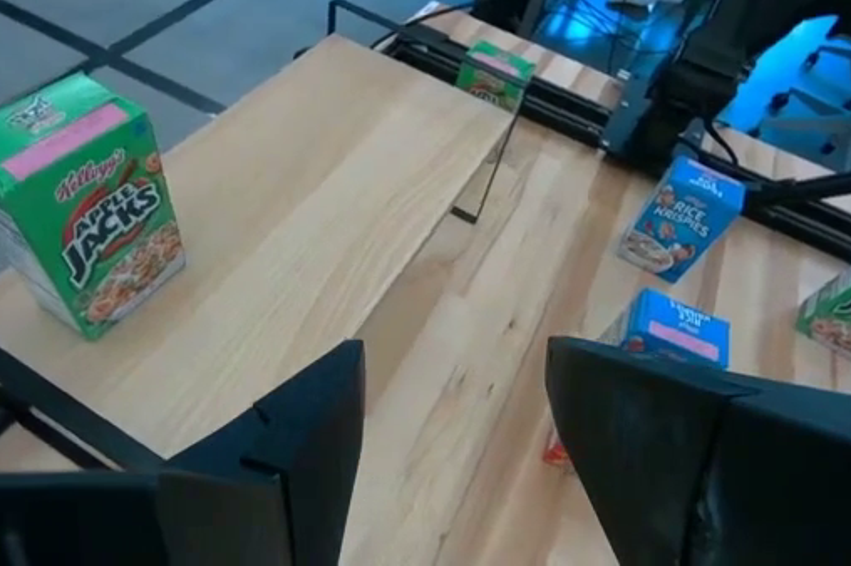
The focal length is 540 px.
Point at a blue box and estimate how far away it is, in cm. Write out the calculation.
Location: (692, 206)
Edges: (649, 270), (716, 173)
Size in pixels = sqrt((716 - 649)**2 + (270 - 173)**2) = 118 px
Physical size ~ 12.9 cm
Distance from the camera = focal length * physical size / size in pixels = 540 * 12.9 / 118 = 59.0 cm
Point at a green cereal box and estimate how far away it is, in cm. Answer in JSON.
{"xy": [52, 163], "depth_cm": 21.9}
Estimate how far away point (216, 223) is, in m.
0.367
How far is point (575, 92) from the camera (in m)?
0.805
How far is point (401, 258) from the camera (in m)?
0.375
